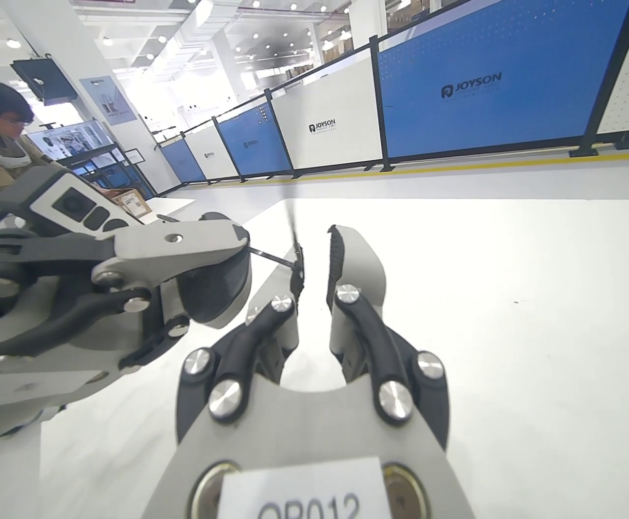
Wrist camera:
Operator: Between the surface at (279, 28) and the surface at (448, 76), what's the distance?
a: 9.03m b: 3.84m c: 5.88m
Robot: c
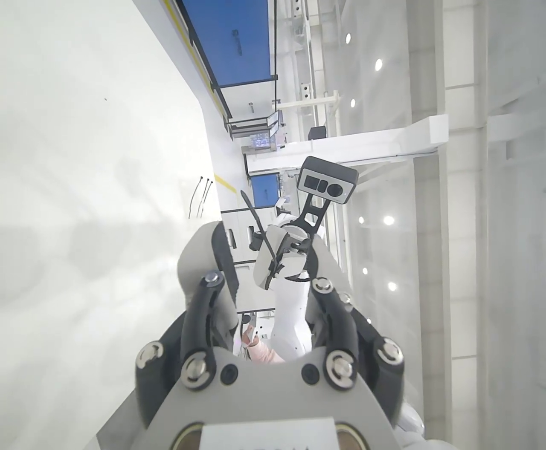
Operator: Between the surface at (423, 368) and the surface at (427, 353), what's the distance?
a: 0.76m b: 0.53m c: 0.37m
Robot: c
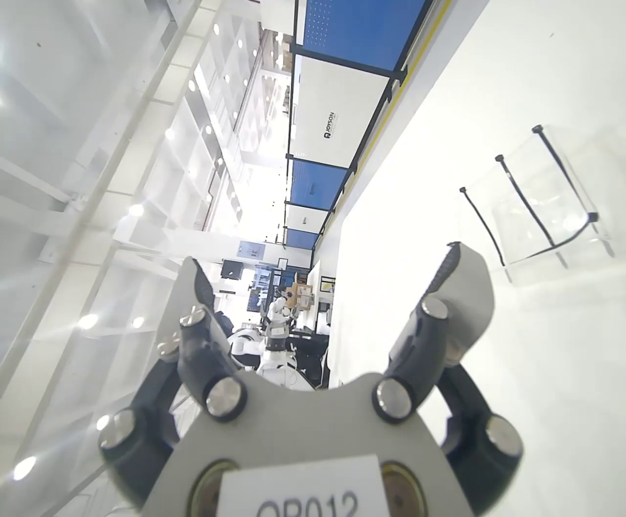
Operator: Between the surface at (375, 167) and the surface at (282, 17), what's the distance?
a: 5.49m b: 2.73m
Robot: a
